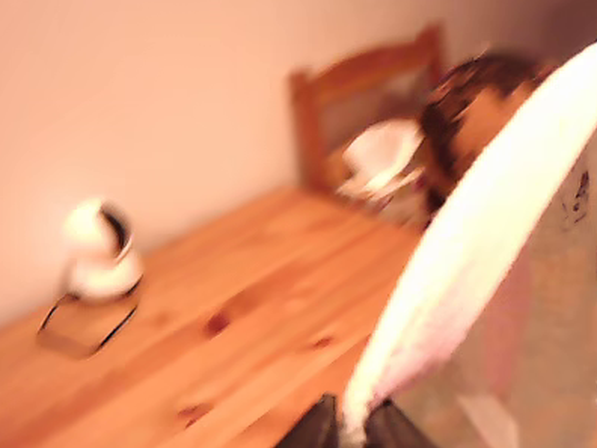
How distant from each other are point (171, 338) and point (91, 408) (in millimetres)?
127

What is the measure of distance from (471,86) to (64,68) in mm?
590

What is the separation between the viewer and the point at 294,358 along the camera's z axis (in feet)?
2.482

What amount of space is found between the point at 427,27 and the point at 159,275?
25.58 inches

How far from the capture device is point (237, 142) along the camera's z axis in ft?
3.349

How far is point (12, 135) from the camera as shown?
2.629 feet

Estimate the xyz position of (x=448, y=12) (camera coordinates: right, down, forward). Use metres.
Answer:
(0.272, -0.381, 1.252)

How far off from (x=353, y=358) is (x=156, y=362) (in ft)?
0.739

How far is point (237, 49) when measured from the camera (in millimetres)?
969

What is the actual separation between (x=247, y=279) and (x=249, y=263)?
0.044m

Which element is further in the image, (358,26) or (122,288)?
(358,26)

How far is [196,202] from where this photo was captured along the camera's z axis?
1.004 meters

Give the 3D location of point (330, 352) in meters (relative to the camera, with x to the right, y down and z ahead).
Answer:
(0.036, 0.145, 0.758)

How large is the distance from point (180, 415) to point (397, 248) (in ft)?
1.285

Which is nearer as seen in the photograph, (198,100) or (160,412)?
(160,412)

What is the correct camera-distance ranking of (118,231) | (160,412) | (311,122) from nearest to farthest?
(160,412) < (118,231) < (311,122)

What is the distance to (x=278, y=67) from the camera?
1030 mm

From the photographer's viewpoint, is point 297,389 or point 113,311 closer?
point 297,389

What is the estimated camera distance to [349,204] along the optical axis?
1.116m

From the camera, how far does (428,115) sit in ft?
3.689

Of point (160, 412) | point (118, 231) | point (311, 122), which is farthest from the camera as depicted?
point (311, 122)

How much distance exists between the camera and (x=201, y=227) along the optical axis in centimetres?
102.1

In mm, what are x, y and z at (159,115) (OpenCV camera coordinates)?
(-182, -142, 919)
